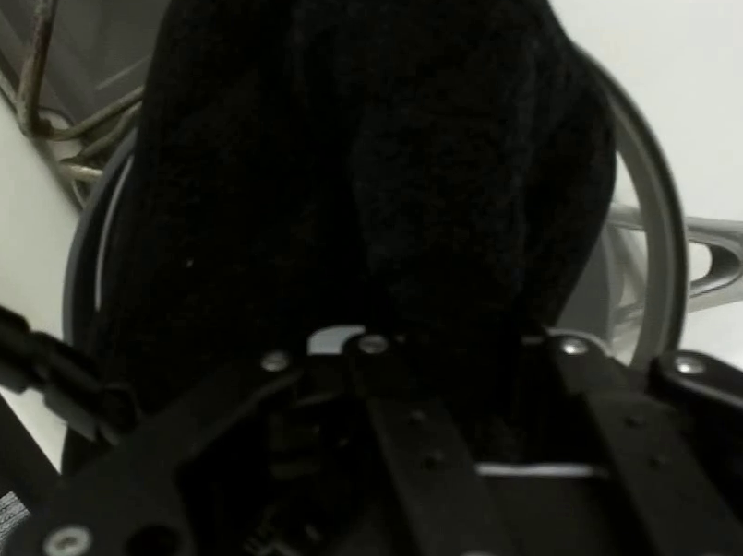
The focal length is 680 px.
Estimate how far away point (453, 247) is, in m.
0.14
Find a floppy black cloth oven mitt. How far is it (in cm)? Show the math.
Location: (367, 187)
Opposite edges: (140, 132), (596, 235)
Size in the image = √((596 − 140)² + (235 − 132)²) = 467 px
Real size ≈ 10.6 cm
Distance = focal length × real size / size in the image = 680 × 10.6 / 467 = 15.4 cm
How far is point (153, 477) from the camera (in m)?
0.09
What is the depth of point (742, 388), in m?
0.11
